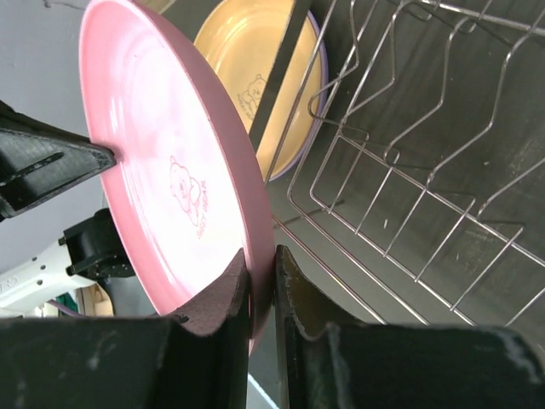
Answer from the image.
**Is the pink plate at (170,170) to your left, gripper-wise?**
Yes

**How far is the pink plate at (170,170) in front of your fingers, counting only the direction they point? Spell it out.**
Sixty-three millimetres

